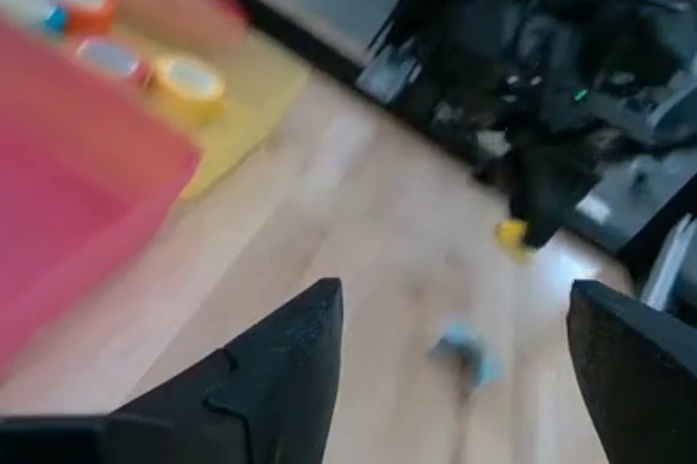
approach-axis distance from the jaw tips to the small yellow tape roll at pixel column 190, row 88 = 38 cm
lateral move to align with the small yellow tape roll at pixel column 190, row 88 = 19 cm to the left
